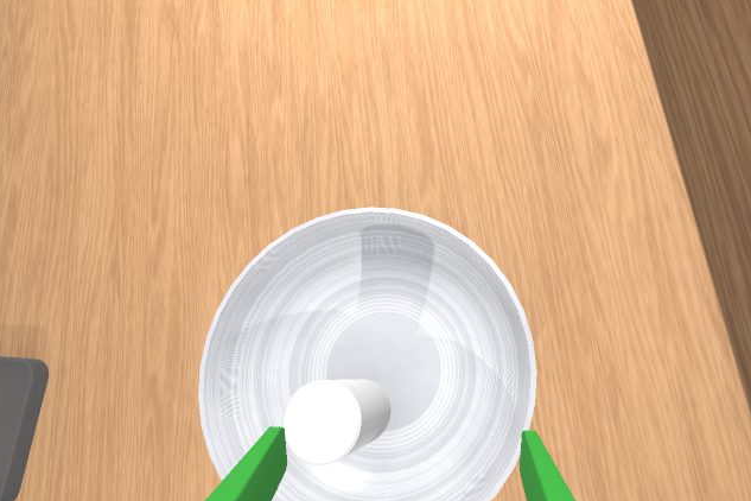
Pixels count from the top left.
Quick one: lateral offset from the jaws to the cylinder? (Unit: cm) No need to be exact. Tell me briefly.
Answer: 4 cm left, approximately.
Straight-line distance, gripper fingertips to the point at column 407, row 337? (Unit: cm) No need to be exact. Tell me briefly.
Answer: Approximately 16 cm.
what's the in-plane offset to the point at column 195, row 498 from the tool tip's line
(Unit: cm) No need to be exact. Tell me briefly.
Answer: About 15 cm left and 13 cm down.
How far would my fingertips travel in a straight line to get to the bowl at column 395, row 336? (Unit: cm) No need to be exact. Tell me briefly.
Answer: 16 cm, roughly.
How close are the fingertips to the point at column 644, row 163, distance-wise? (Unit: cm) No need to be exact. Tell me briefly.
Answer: About 27 cm from the point at column 644, row 163.
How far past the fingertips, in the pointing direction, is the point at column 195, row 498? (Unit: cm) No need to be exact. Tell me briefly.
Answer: Roughly 12 cm.
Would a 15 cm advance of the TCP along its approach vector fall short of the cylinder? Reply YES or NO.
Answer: NO
